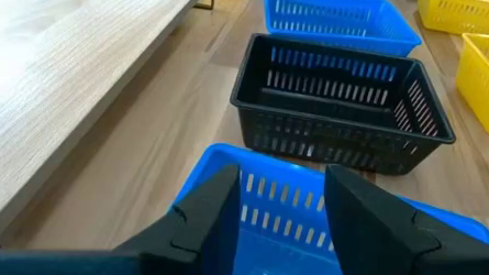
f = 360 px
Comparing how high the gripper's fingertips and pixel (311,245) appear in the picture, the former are higher.
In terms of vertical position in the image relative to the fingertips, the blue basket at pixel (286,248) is further down.
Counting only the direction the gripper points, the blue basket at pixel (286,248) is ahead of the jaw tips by 3.4 inches.
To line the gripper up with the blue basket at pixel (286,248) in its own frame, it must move 3.8 inches down.
